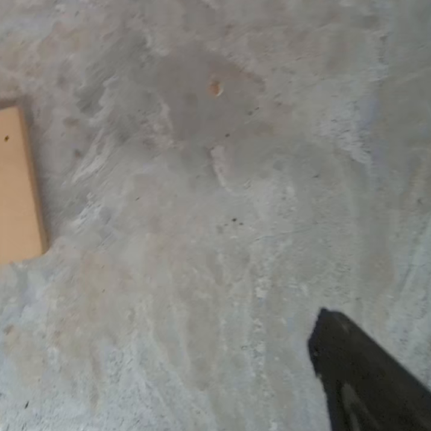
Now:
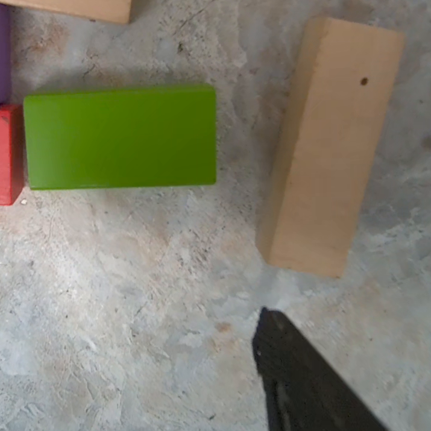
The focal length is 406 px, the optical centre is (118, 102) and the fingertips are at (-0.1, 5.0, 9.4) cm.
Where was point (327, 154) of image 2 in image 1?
[3, 185]
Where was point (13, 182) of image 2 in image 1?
out of view
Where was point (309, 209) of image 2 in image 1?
[7, 221]
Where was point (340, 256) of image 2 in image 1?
[38, 240]
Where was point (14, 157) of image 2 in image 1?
out of view
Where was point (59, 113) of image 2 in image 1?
out of view
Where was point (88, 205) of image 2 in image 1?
out of view
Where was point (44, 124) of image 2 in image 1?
out of view
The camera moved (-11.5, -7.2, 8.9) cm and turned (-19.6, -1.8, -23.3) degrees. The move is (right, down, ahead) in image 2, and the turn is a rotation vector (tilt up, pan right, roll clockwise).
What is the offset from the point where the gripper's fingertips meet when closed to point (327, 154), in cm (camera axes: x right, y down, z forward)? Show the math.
Same point in image 1: (3, 185)
Lens distortion: small
Without the rotation = (3, 185) rotated by (19.6, 1.8, 23.3) degrees = (20, -2)
Disparity in x = 20 - 327 = -307 px
Pixels from centre = 20 - 118 = -98 px
Depth = (focal length × move right - pixels from centre × move ahead) / disparity = (406 × (-11.5) - (-98) × 8.9) / (-307) = (-4669 - (-872.2)) / (-307) = -3796.8 / (-307) = 12.4 cm
Right of the camera = (x - centre x) × depth / focal length = (327 - 118) × 12.4 / 406 = 6.4 cm
Down from the camera = (y - centre y) × depth / focal length = (154 - 102) × 12.4 / 406 = 1.6 cm
Offset = (right, down, depth) - fingertips = (6.4, 1.6, 12.4) - (-0.1, 5.0, 9.4) = (6.5, -3.4, 3.0) cm
Between the fingers? no
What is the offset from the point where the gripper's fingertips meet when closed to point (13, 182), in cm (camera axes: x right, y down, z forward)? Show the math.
Same point in image 1: out of view, so can't triangulate
Estimated depth ≈ 13.3 cm
Right of the camera ≈ -3.4 cm
Down from the camera ≈ 2.4 cm
Offset = (right, down, depth) - fingertips = (-3.4, 2.4, 13.3) - (-0.1, 5.0, 9.4) = (-3.3, -2.6, 3.9) cm
Between the fingers? no
